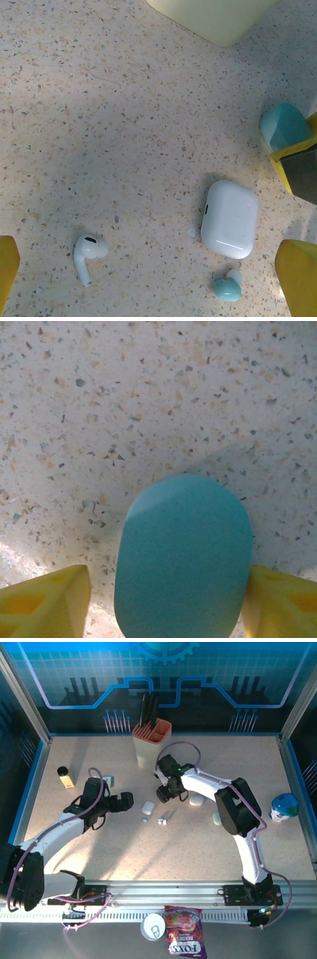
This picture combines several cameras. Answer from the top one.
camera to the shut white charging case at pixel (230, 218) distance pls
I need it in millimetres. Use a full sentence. In this image, the depth of the shut white charging case at pixel (230, 218) is roughly 205 millimetres.
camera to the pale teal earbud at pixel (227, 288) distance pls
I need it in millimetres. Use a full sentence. In this image, the depth of the pale teal earbud at pixel (227, 288) is roughly 196 millimetres.
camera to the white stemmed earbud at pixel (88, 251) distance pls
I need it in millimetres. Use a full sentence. In this image, the depth of the white stemmed earbud at pixel (88, 251) is roughly 167 millimetres.
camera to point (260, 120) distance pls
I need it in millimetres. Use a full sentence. In this image, the depth of point (260, 120) is roughly 273 millimetres.
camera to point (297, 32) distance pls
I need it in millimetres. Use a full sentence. In this image, the depth of point (297, 32) is roughly 342 millimetres.
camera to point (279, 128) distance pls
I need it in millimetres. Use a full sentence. In this image, the depth of point (279, 128) is roughly 248 millimetres.
